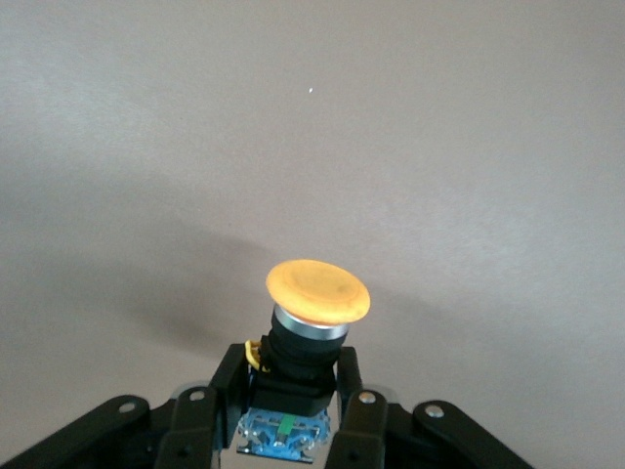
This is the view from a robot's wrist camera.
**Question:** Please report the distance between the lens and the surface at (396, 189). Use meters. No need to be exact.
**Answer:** 0.26

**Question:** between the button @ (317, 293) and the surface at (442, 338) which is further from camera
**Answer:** surface at (442, 338)

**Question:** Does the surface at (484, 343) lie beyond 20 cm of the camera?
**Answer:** yes

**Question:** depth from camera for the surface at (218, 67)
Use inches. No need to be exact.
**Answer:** 10

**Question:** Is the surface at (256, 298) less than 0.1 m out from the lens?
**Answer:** no

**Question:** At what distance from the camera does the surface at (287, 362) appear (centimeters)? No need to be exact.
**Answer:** 13

